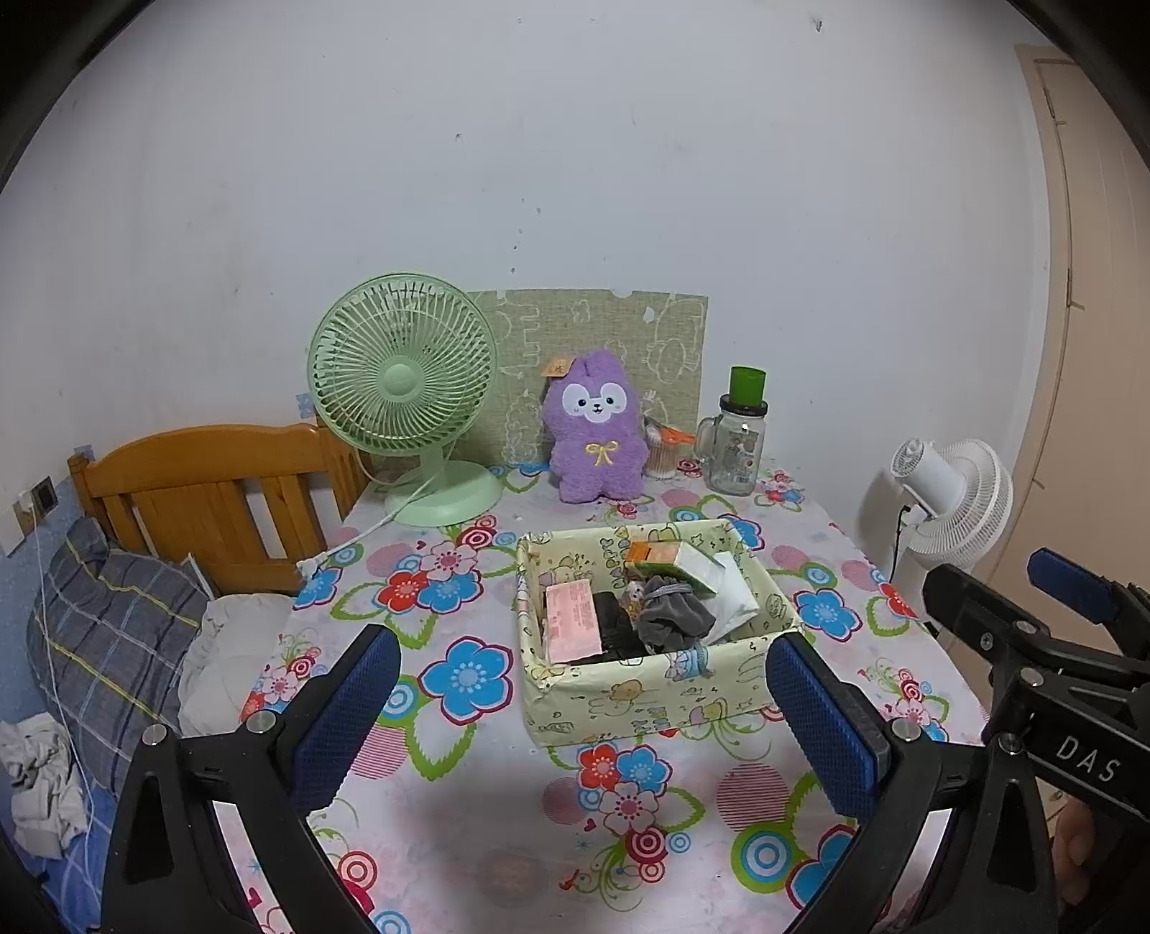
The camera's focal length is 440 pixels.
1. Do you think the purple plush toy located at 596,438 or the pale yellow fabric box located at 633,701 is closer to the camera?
the pale yellow fabric box
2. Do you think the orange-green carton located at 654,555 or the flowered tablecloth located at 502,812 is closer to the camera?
the flowered tablecloth
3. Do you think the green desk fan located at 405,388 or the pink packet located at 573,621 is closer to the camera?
the pink packet
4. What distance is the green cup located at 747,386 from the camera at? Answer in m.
0.574 meters
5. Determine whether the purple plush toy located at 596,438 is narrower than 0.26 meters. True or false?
true
